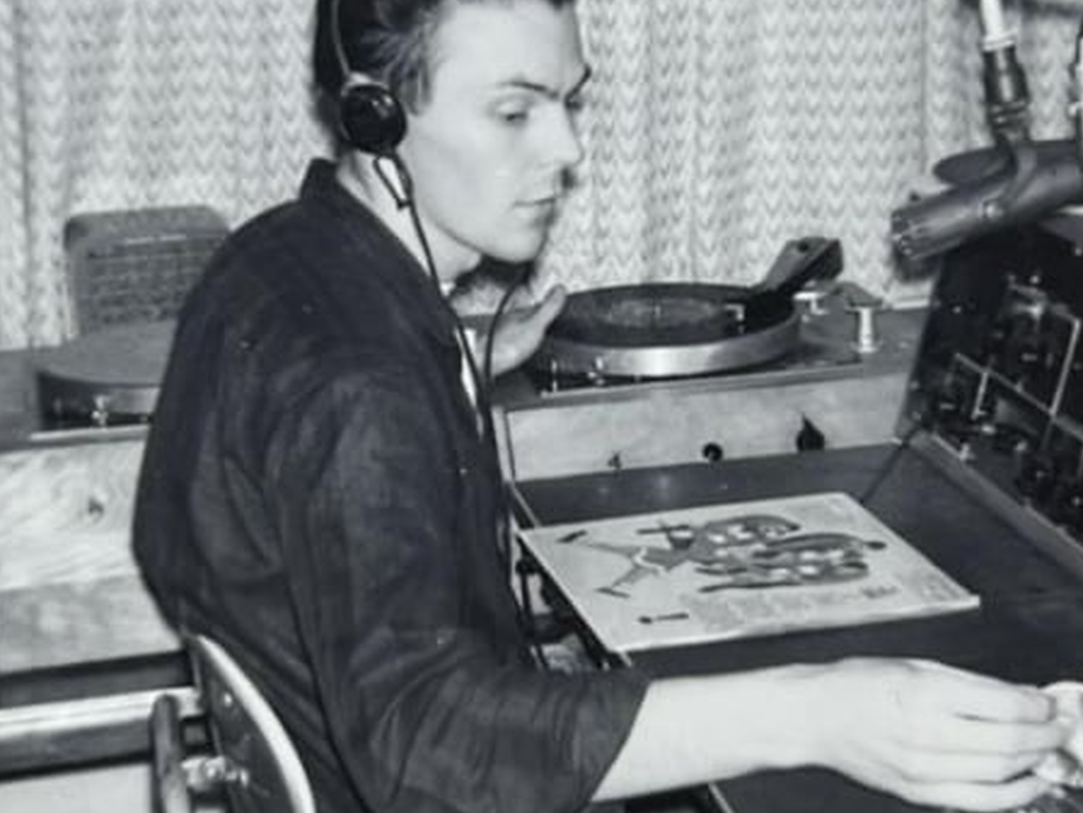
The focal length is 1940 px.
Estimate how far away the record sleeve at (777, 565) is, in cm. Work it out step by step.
Edges: (520, 534), (977, 608)
Real size ≈ 40.5 cm
Apparent size = √((977 − 520)² + (608 − 534)²) = 463 px
Distance from the camera = focal length × real size ÷ apparent size = 1940 × 40.5 ÷ 463 = 169.7 cm
